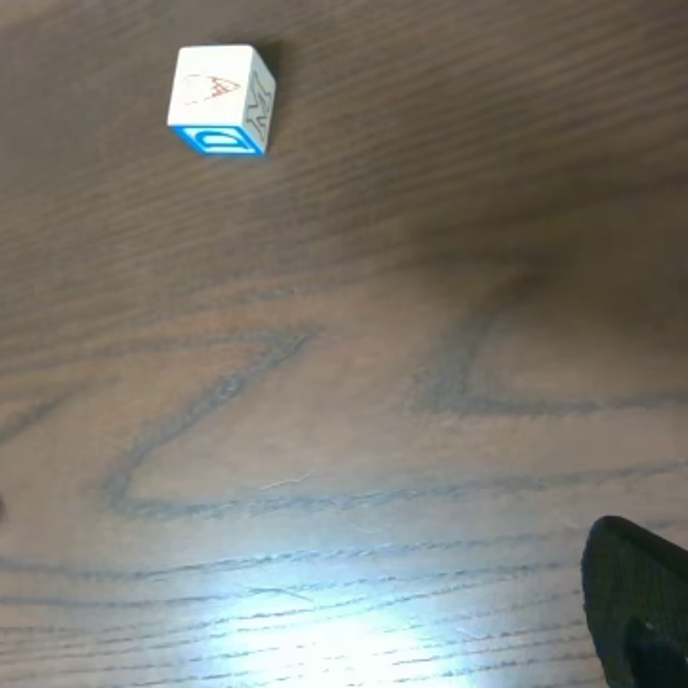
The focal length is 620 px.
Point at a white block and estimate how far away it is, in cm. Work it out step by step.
Position in the image: (222, 104)
Opposite edges: (218, 154), (225, 46)
Size in the image = √((225 − 218)² + (154 − 46)²) = 108 px
True size ≈ 3.9 cm
Distance = focal length × true size ÷ size in the image = 620 × 3.9 ÷ 108 = 22.4 cm
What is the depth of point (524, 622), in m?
0.202
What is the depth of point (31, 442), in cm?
27.0
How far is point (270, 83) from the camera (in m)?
0.239
